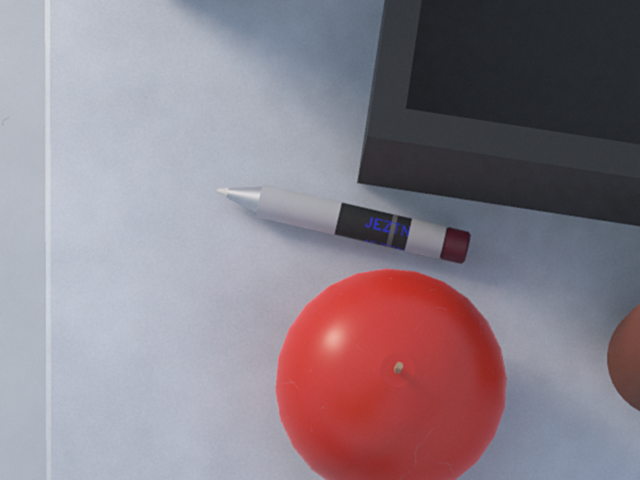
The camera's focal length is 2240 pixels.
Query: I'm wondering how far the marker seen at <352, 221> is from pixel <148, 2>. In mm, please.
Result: Close to 118 millimetres.
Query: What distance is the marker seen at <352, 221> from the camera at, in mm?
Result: I'd estimate 834 millimetres.
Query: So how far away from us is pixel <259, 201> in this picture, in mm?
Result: About 835 millimetres.
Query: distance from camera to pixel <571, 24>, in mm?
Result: Estimated at 861 millimetres.
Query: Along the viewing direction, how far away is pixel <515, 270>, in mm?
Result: I'd estimate 845 millimetres.
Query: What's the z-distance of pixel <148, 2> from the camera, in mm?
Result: Depth: 861 millimetres.
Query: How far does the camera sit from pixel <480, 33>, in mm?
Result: It's roughly 859 millimetres from the lens.
